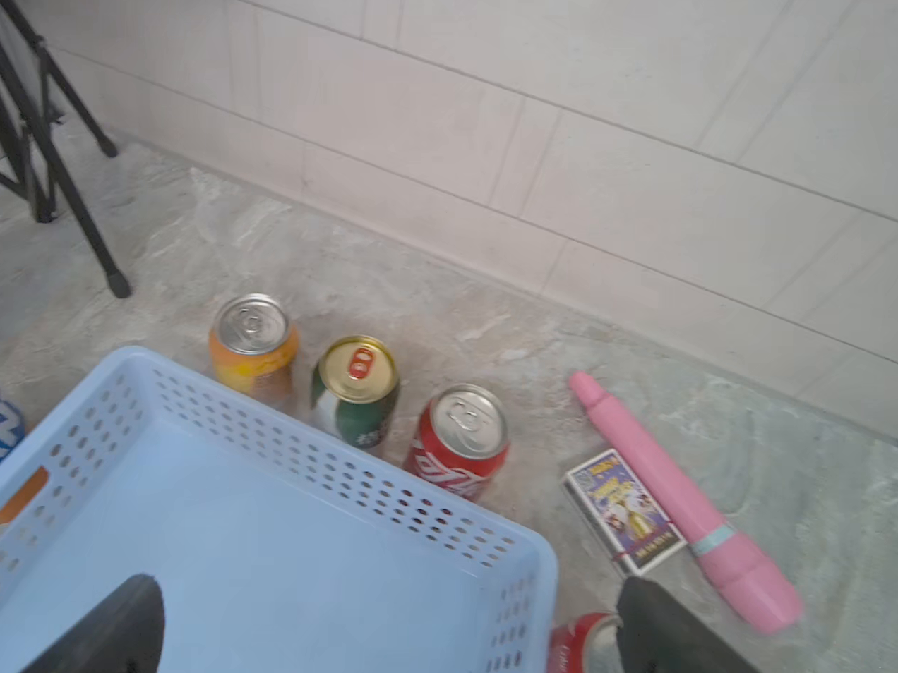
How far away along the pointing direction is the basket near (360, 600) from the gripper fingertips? Approx. 16.5 centimeters.
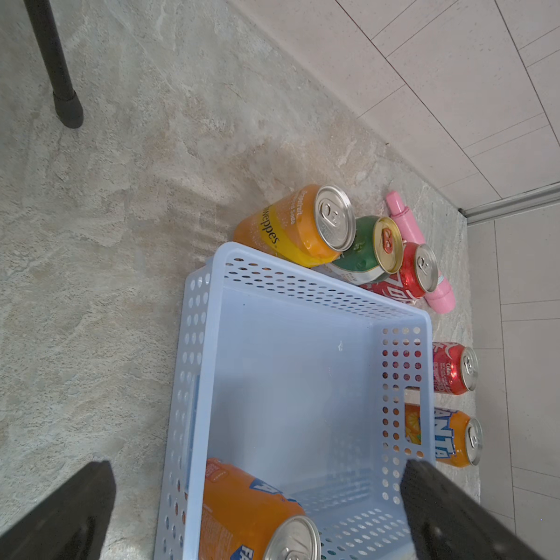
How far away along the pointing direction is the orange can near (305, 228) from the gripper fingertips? Approx. 18.2 centimeters.
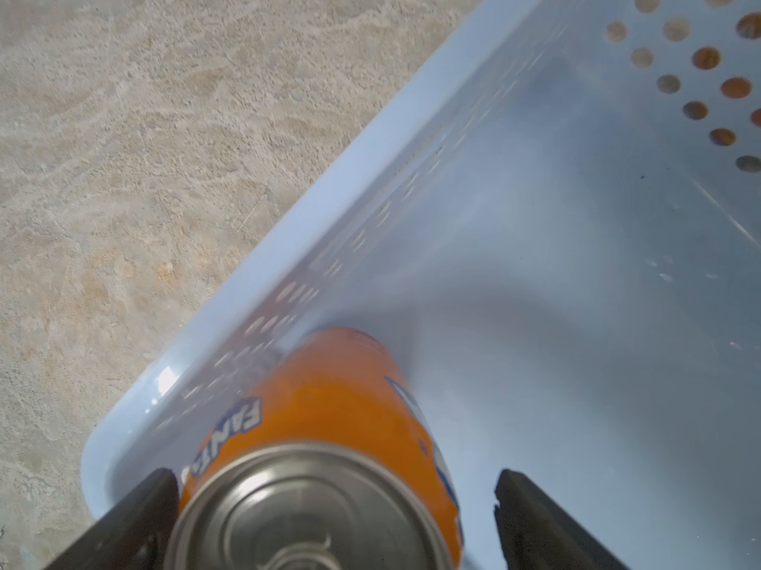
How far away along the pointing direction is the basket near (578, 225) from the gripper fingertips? Approx. 10.0 centimeters.
